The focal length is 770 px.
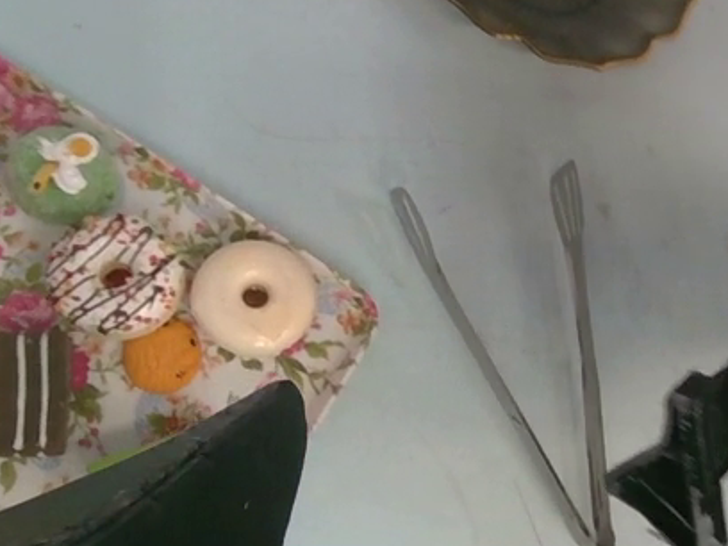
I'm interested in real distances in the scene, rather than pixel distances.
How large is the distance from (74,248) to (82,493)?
37.3cm

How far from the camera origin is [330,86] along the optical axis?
0.544m

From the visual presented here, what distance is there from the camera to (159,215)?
0.496m

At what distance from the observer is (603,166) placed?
22.33 inches

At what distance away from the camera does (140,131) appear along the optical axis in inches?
20.10

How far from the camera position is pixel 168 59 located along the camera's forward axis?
52.8 centimetres

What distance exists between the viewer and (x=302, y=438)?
0.153 m

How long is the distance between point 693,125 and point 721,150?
32 millimetres

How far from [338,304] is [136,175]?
0.142 meters

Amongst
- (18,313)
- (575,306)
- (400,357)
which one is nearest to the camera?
(18,313)

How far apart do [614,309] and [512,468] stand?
140 millimetres

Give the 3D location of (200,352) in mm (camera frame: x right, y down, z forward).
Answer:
(-92, 47, 474)

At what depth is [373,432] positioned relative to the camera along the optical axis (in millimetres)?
483

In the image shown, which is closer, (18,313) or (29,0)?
(18,313)

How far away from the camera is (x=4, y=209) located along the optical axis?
18.95 inches

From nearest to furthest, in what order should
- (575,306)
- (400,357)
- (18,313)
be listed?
(18,313)
(400,357)
(575,306)

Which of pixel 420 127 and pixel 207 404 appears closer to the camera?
pixel 207 404

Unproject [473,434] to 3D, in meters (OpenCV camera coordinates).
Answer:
(0.072, 0.105, 0.494)

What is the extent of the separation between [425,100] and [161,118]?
17.4 centimetres

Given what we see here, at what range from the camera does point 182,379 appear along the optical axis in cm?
46.5

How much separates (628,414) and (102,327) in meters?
0.337

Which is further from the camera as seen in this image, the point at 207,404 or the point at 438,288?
the point at 438,288

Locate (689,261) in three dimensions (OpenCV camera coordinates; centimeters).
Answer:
(25.1, -1.0, 56.0)
